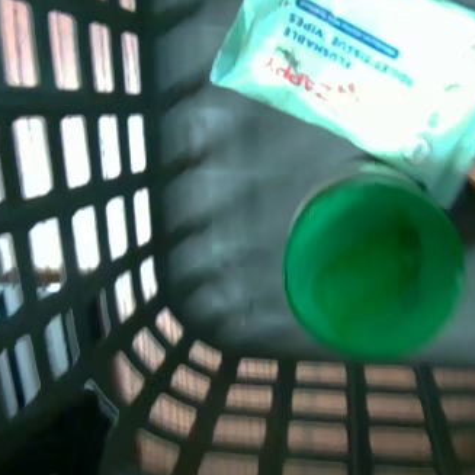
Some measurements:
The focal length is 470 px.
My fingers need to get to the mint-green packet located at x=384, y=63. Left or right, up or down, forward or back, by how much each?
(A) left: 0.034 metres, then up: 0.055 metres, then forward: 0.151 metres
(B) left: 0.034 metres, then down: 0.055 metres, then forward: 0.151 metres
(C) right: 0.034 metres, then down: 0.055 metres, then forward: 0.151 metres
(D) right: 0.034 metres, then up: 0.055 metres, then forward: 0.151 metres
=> D
